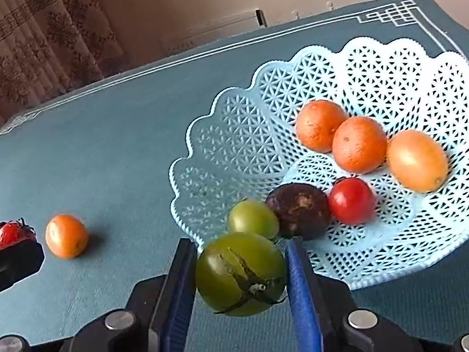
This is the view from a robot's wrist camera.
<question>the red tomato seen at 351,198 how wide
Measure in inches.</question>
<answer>Roughly 1.1 inches</answer>
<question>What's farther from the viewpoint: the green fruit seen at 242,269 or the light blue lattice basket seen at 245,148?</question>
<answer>The light blue lattice basket</answer>
